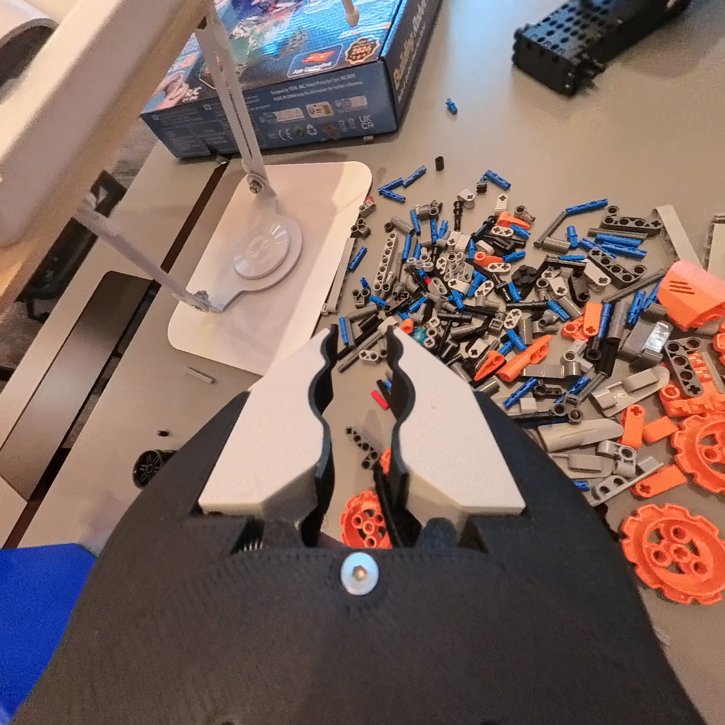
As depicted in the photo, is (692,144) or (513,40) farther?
(513,40)

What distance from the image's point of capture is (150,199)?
0.409m

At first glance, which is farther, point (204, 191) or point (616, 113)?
point (204, 191)

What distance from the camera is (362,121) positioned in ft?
0.968

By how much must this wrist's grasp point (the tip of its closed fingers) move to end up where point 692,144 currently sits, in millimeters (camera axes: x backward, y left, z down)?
(-53, -222, -131)

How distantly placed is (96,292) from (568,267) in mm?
502

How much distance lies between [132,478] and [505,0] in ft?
1.864

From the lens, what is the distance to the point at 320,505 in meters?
0.198

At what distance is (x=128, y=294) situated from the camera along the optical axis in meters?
0.357

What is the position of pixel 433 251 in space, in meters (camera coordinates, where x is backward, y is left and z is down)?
(-0.238, -0.055, -0.087)

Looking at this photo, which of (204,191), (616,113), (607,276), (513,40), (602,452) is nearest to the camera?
(602,452)

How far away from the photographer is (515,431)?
0.263 feet

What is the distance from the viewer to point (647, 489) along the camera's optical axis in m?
0.154

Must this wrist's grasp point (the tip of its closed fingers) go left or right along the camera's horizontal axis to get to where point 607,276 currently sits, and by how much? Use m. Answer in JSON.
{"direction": "right", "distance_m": 0.155}

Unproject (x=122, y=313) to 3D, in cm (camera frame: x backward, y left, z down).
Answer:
(-34.9, 27.6, -5.6)

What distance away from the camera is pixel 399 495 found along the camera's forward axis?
0.242 feet

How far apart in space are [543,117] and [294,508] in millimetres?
339

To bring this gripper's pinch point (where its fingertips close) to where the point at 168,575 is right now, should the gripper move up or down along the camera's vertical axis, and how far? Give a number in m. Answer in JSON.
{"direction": "down", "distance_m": 0.052}

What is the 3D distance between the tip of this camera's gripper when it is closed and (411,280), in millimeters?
102

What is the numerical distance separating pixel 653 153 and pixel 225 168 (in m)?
0.418

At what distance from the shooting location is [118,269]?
382 millimetres

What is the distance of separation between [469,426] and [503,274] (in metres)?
0.175

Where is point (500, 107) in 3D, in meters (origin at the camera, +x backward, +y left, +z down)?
(-0.268, -0.122, -0.225)

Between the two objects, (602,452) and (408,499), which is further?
(602,452)

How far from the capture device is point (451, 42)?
1.033 ft

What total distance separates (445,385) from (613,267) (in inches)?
6.87

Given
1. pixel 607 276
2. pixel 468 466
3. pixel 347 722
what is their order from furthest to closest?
pixel 607 276
pixel 468 466
pixel 347 722
